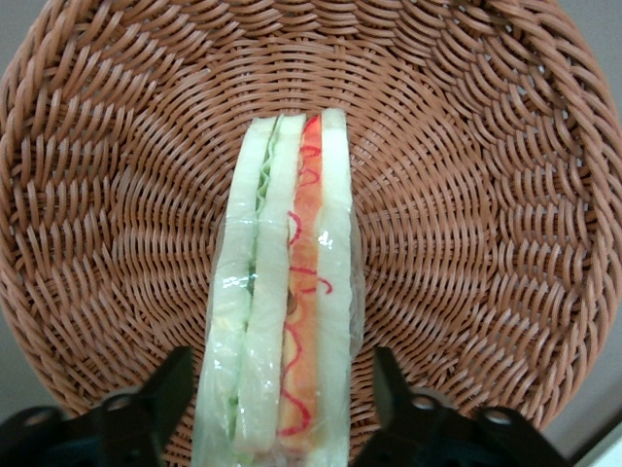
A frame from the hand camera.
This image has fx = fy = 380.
**Question:** Between the sandwich seen at (282, 292) and point (22, 450), how far is it (centimeters)? Tell me briefly.
**Answer:** My estimate is 7.9 centimetres.

**Question:** Between point (373, 18) and point (575, 152), how far is it (centimeters)? Tell me briefly.
**Answer:** My estimate is 10.6 centimetres.

**Question:** Between point (360, 377) and point (121, 449), how far is it (centimeters)? Tell me briefly.
**Answer:** My estimate is 16.6 centimetres.

**Question:** Between point (520, 56) and point (366, 407), how far is it (centimeters)? Tell me briefly.
**Answer:** My estimate is 20.0 centimetres.

**Question:** What's the depth of the sandwich seen at (282, 292) in this frame (centimeters)? Tell me briefly.
**Answer:** The camera is 13.2 centimetres from the sandwich seen at (282, 292).

**Question:** What is the depth separation between point (22, 450) and point (520, 56), the farther of the two (centimeters)? Tell me briefly.
**Answer:** 6.3 centimetres behind.

